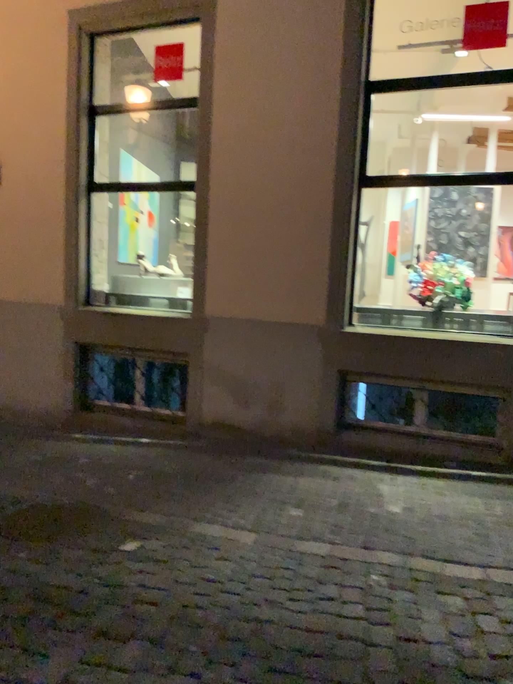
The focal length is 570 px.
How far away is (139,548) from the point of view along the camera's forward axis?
3369 millimetres

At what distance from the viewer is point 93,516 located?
3.93 meters

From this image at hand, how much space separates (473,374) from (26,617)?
3846mm

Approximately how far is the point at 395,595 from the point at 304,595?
45 centimetres

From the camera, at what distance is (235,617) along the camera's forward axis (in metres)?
2.60

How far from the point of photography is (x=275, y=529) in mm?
3629

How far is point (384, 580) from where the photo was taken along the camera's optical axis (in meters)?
2.98

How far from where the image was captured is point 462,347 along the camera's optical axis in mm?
4875

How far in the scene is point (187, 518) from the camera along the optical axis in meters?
3.83

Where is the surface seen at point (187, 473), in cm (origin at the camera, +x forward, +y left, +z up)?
(484, 58, -118)

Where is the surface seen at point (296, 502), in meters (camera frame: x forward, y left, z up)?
(4.08, -0.30, -1.21)

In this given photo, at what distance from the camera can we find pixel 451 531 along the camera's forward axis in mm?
3566

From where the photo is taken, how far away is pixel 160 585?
9.49ft

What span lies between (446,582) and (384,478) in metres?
1.59

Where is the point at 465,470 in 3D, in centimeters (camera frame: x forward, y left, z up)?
(470, -173, -112)
